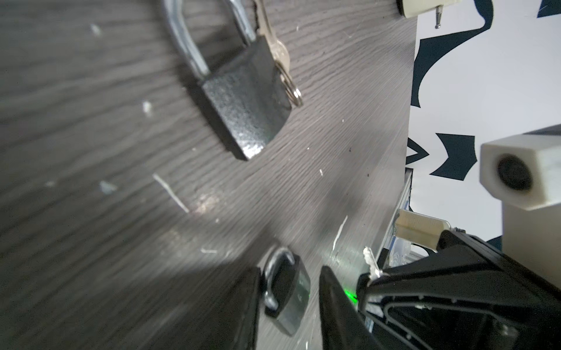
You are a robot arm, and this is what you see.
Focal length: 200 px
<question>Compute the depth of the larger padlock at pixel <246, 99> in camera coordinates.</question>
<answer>6.4 cm</answer>
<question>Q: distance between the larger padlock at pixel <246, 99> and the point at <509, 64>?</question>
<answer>43.8 cm</answer>
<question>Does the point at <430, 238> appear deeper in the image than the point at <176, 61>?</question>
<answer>yes</answer>
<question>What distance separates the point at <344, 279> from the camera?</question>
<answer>21.1 cm</answer>
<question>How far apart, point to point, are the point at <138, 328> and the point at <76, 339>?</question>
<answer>1.4 cm</answer>
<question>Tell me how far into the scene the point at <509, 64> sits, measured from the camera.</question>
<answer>29.6 cm</answer>
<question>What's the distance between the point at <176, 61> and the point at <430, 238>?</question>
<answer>43.4 cm</answer>
